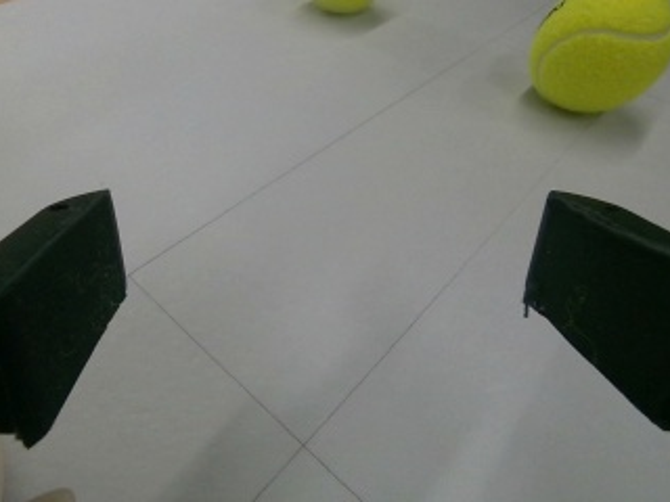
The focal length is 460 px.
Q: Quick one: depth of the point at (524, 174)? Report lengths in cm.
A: about 23.2 centimeters
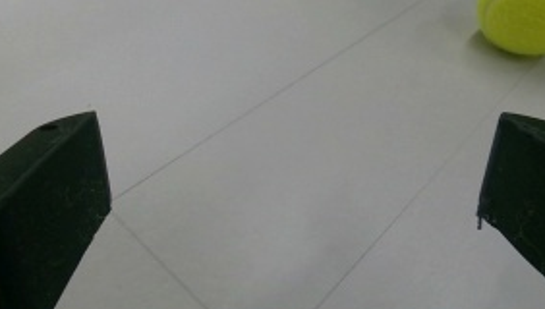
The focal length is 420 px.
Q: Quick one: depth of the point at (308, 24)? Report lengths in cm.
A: about 28.4 centimeters
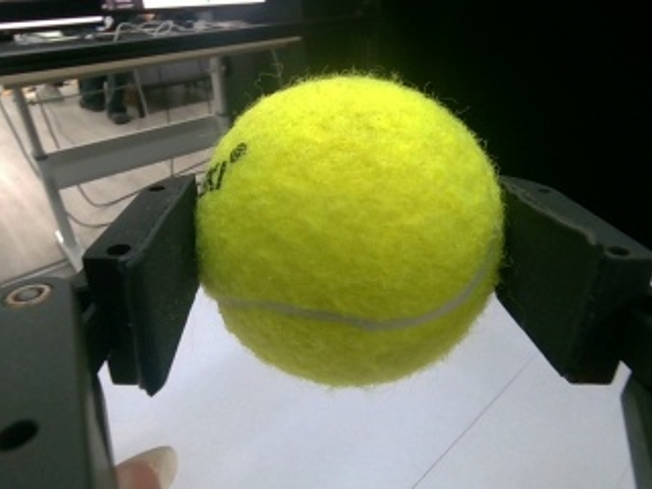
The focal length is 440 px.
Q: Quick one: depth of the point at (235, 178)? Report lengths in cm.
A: about 9.3 centimeters
